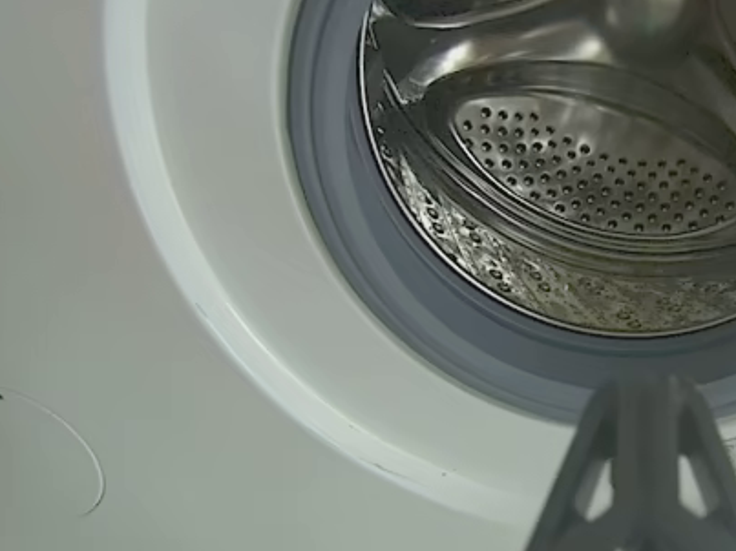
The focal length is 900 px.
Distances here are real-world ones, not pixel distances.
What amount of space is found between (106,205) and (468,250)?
19.2cm

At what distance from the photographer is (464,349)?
54.1 centimetres

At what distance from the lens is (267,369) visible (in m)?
0.571

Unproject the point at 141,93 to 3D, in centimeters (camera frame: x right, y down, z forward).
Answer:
(-10.7, -8.9, 51.0)

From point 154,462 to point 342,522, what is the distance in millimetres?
122

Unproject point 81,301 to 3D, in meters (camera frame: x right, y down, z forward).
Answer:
(-0.154, 0.017, 0.576)

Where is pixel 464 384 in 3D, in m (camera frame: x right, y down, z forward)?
(0.056, 0.065, 0.552)

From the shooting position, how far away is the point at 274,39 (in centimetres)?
48.1

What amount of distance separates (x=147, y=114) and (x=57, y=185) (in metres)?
0.064

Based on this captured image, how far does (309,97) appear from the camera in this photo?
0.488 m

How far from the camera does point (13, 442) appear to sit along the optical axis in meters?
0.656

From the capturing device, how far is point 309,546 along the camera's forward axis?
2.064 feet

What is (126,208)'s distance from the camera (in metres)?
0.534

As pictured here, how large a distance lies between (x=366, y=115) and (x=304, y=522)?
0.272 metres

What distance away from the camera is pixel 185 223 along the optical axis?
1.781ft

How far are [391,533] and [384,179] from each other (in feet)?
0.766

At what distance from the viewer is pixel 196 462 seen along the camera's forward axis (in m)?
0.617

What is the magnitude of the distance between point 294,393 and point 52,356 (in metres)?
0.142
